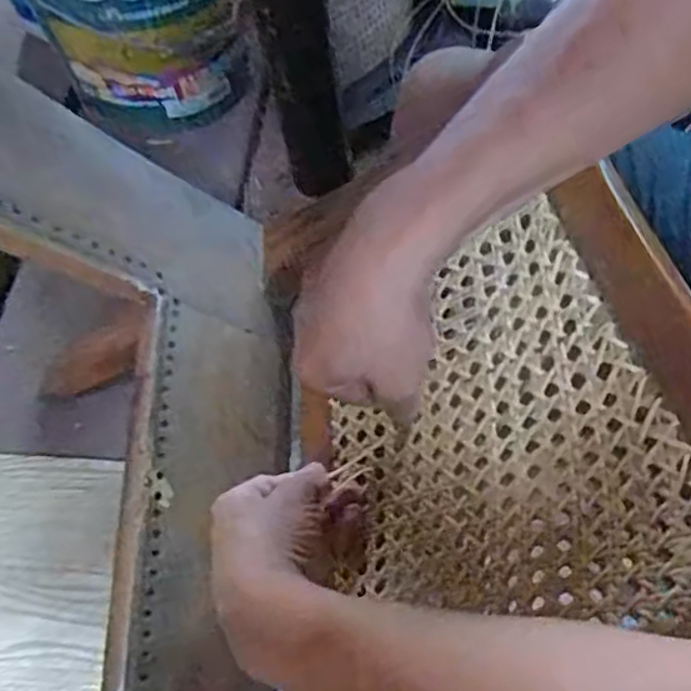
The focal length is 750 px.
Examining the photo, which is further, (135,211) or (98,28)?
(98,28)

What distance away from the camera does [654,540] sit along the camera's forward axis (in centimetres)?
33.4

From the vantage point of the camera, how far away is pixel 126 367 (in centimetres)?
78.4

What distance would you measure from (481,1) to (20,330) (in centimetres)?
78.2

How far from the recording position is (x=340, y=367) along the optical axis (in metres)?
0.367

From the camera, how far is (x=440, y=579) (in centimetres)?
40.6

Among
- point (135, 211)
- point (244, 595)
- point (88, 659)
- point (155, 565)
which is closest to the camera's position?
point (244, 595)

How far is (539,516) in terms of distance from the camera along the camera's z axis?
38.0 centimetres

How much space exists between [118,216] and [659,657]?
0.470 m

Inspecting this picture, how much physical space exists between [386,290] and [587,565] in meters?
0.166

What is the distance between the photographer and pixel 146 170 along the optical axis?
614 millimetres

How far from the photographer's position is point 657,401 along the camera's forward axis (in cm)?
36.0

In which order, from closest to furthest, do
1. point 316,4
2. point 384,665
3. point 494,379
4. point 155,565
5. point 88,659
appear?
point 384,665
point 494,379
point 155,565
point 88,659
point 316,4

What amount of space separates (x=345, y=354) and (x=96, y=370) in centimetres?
49.4

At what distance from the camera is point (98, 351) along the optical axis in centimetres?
78.8

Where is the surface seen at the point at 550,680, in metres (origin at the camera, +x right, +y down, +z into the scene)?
(0.071, 0.116, 0.243)

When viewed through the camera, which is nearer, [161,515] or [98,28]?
[161,515]

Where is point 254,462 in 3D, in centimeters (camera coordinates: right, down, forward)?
(-6.3, 8.9, 56.5)

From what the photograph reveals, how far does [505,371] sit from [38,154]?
1.153 ft

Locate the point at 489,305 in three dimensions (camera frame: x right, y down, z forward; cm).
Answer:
(9.0, -2.3, 45.1)

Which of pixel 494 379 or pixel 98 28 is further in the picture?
pixel 98 28

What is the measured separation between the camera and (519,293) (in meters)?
0.434

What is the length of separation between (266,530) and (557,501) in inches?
5.99
